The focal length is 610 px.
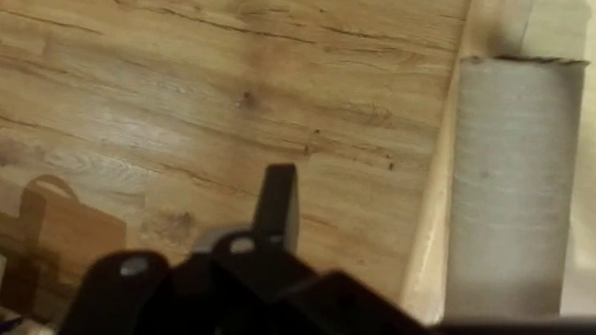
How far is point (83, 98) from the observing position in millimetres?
1325

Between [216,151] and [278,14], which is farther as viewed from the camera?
[216,151]

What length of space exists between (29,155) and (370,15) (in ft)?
2.793

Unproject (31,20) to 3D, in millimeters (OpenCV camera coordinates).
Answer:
(-568, -318, 1339)

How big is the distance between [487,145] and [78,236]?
1.331m

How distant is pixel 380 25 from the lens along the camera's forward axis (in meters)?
1.029

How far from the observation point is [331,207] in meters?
1.142

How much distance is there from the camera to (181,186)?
1272 millimetres

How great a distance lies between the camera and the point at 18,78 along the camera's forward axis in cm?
138.3

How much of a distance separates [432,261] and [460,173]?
60 mm

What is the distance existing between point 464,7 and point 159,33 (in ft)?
1.994

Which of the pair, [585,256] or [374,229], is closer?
[585,256]

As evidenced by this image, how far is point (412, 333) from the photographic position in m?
0.086

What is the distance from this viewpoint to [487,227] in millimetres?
207

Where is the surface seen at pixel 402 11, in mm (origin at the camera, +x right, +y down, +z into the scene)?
(179, -265, 1007)

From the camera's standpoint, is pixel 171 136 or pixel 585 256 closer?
pixel 585 256

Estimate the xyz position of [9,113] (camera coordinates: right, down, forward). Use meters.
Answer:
(-0.642, -0.123, 1.415)

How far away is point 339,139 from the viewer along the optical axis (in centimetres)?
110.6

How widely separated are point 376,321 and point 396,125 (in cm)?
98.3

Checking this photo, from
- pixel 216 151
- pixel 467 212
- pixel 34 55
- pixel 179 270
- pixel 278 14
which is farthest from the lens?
pixel 34 55

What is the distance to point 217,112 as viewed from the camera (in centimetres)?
120.3

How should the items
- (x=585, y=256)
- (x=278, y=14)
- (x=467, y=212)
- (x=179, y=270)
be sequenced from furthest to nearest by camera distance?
(x=278, y=14)
(x=585, y=256)
(x=467, y=212)
(x=179, y=270)

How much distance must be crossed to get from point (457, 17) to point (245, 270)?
937mm
